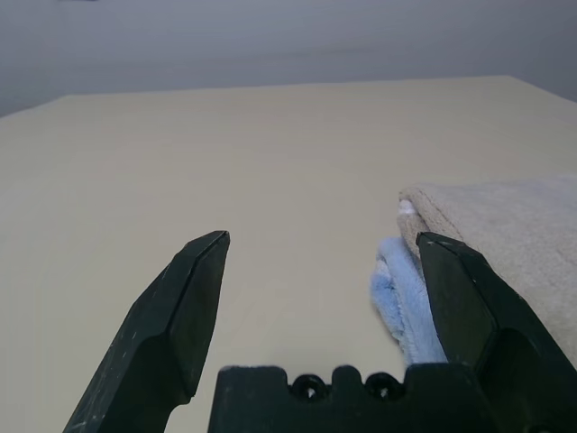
point (279, 258) z-depth:
276 mm
point (389, 233) z-depth:
304 mm
point (322, 242) z-depth:
294 mm
point (545, 59) z-depth:
749 mm
point (69, 219) z-depth:
339 mm
point (50, 142) z-depth:
550 mm
camera range to point (319, 20):
709 mm
